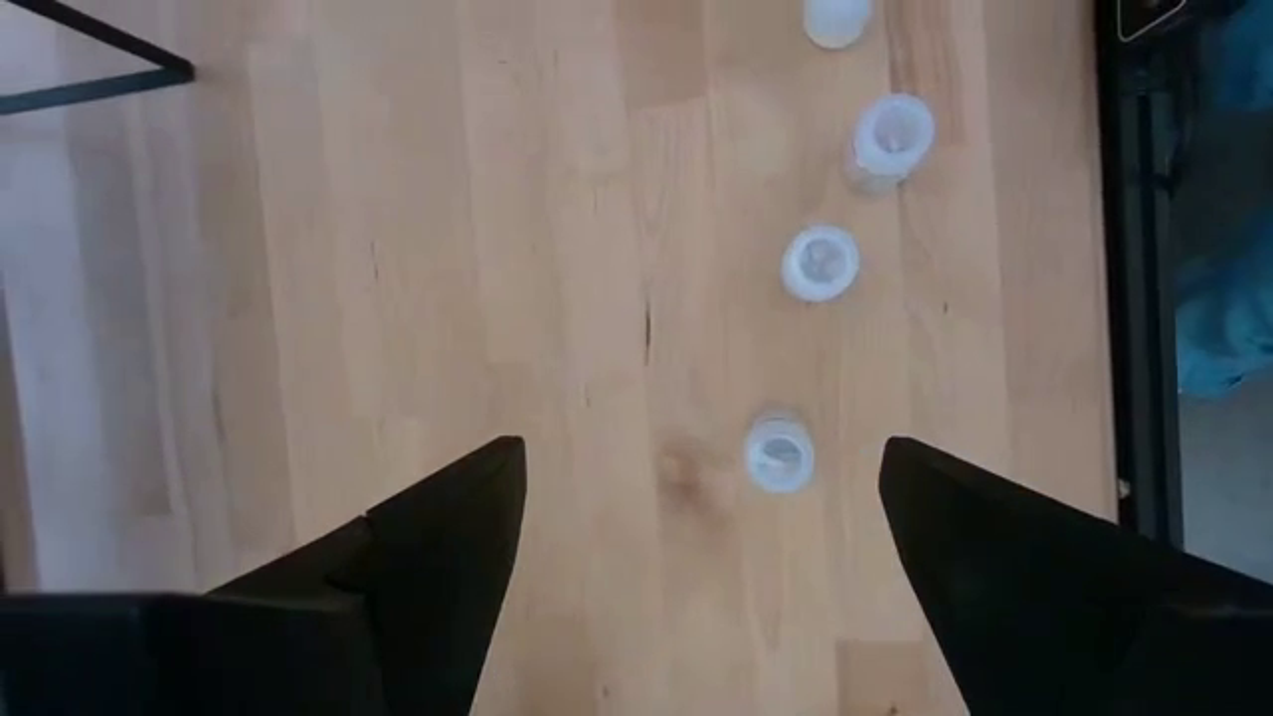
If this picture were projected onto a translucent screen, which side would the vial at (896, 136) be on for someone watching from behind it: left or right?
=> Left.
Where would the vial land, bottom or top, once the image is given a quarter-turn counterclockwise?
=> Top.
